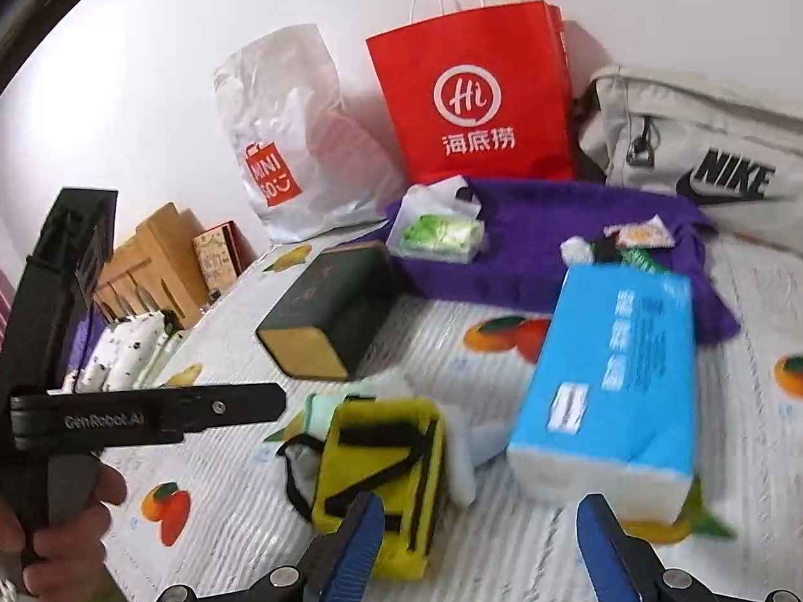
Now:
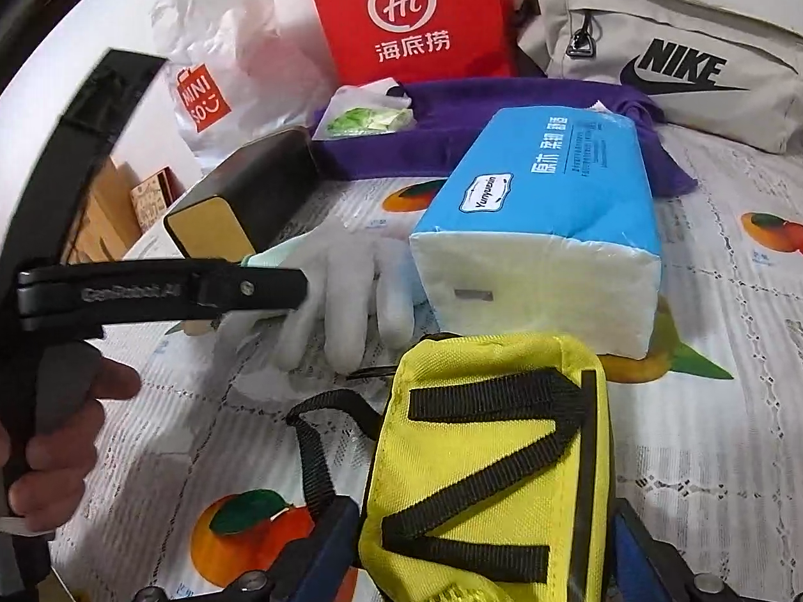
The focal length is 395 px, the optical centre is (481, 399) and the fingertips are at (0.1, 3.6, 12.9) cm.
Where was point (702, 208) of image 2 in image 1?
[742, 357]
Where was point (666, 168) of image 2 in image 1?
[713, 315]
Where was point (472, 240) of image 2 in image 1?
[556, 460]
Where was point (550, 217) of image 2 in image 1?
[615, 447]
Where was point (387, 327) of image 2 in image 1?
[468, 484]
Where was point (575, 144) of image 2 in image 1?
[639, 341]
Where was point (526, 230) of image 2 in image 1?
[597, 456]
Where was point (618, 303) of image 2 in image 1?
[658, 499]
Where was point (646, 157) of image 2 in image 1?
[696, 313]
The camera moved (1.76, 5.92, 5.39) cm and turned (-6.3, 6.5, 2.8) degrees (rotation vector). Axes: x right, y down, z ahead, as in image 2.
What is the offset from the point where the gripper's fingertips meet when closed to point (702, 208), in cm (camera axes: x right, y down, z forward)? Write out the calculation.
In image 1: (742, 357)
Lens distortion: too large to triangulate
Depth ~ 21.3 cm
Right of the camera ~ 15.0 cm
Down from the camera ~ -13.0 cm
From the fingertips = (right, down, depth) - fingertips = (15.0, -13.0, 21.3) - (0.1, 3.6, 12.9) = (14.9, -16.6, 8.4) cm
Would closing now pinch that exact spot? no
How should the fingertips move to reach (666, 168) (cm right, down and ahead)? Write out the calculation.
In image 1: (713, 315)
Lens distortion: too large to triangulate
Depth ~ 22.0 cm
Right of the camera ~ 13.0 cm
Down from the camera ~ -16.3 cm
From the fingertips = (right, down, depth) - fingertips = (13.0, -16.3, 22.0) - (0.1, 3.6, 12.9) = (12.9, -19.9, 9.1) cm
Would closing now pinch that exact spot? no
